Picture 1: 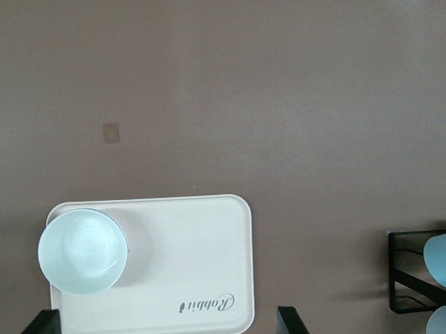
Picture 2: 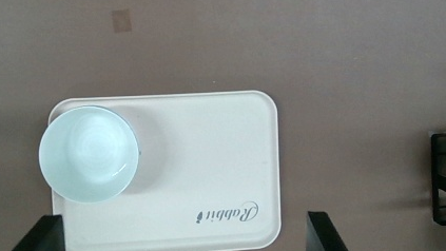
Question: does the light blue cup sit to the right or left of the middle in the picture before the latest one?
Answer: Left.

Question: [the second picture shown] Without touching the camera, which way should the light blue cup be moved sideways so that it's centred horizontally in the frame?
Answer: Right.

